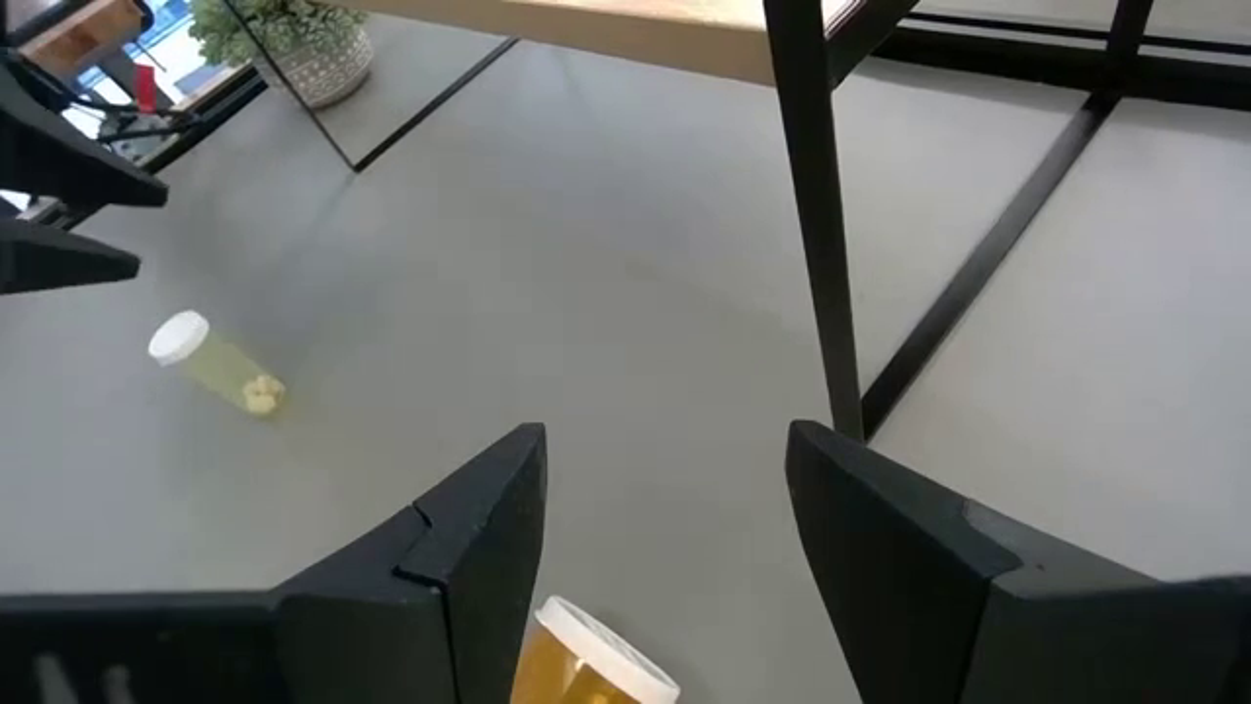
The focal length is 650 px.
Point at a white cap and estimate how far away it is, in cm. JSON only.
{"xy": [180, 335], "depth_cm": 29.2}
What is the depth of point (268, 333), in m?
0.38
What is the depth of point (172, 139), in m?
0.61
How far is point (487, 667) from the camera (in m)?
0.07
